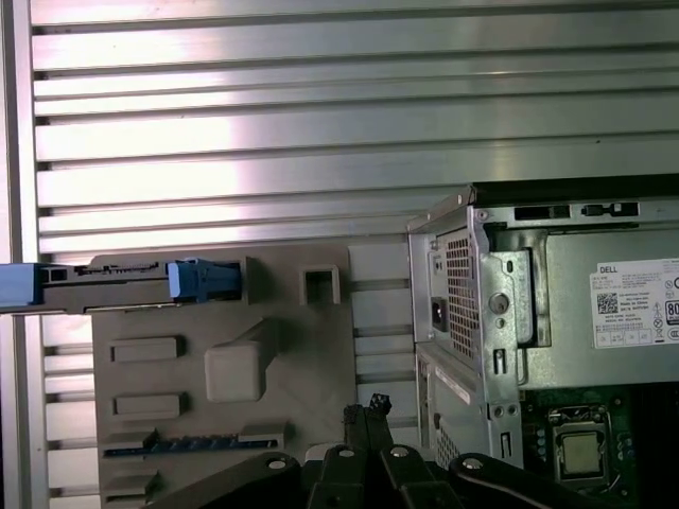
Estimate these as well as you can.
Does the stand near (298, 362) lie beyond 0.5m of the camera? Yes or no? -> No.
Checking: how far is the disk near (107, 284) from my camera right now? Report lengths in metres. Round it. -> 0.21m.
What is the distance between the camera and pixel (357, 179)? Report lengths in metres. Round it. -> 0.36m.
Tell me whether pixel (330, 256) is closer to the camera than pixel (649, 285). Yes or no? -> No.
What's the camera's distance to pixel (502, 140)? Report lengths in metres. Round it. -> 0.37m.
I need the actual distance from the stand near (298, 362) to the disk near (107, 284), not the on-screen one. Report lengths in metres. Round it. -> 0.18m.
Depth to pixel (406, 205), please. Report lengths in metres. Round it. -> 0.36m.
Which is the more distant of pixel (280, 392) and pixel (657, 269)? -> Pixel (280, 392).
